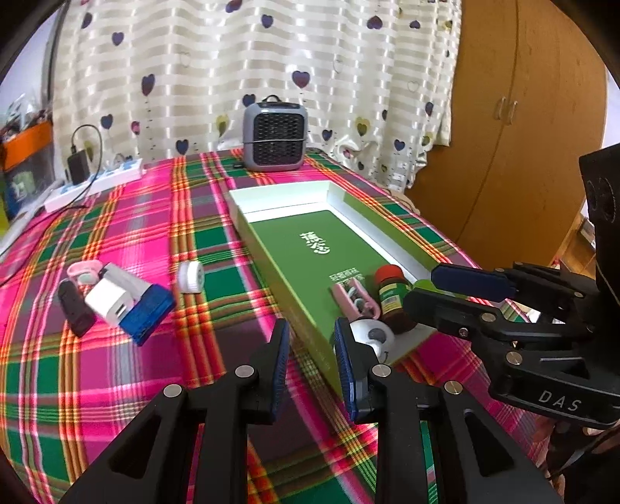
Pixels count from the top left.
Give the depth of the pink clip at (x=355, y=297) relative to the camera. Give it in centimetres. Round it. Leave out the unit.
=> 19
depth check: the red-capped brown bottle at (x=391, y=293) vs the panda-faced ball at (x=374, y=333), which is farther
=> red-capped brown bottle
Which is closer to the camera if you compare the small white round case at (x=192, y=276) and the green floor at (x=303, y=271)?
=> small white round case
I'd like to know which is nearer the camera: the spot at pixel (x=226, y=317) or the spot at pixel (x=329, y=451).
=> spot at pixel (x=329, y=451)
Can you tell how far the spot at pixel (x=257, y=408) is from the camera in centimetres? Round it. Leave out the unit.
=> 7
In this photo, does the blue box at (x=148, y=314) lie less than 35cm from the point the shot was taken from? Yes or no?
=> Yes.
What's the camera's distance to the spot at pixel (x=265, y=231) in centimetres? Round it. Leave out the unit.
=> 27
